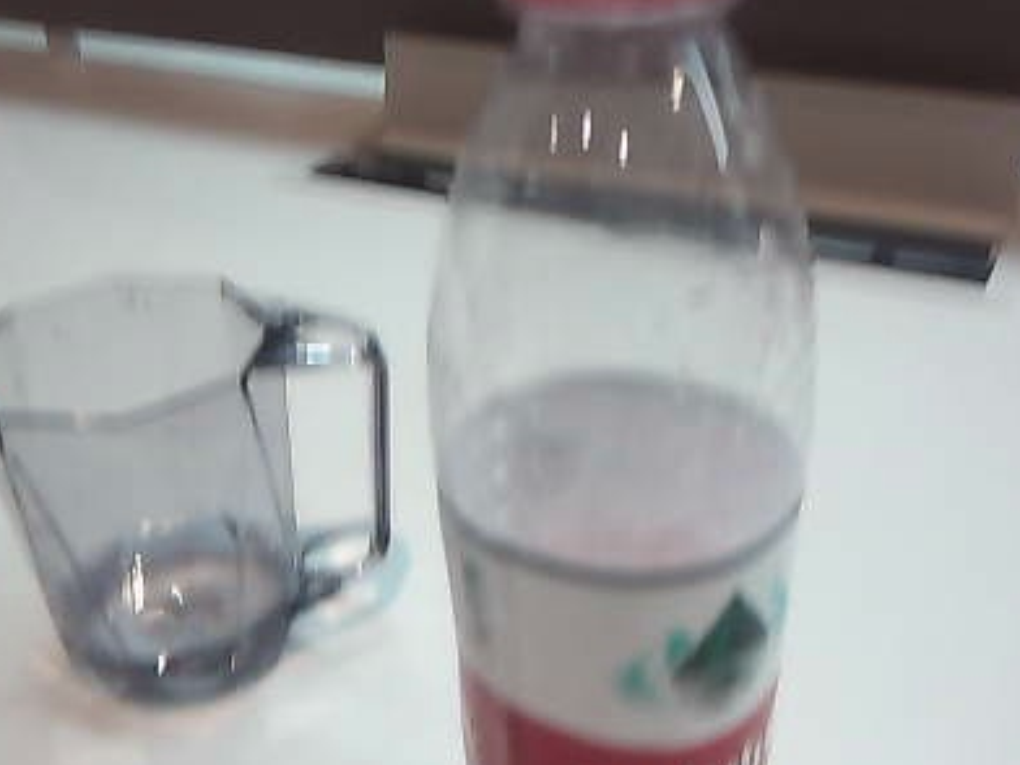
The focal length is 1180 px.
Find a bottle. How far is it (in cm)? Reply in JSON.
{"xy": [625, 287], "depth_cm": 16.5}
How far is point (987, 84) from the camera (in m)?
0.595
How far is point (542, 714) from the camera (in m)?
0.207
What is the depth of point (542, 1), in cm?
15.4
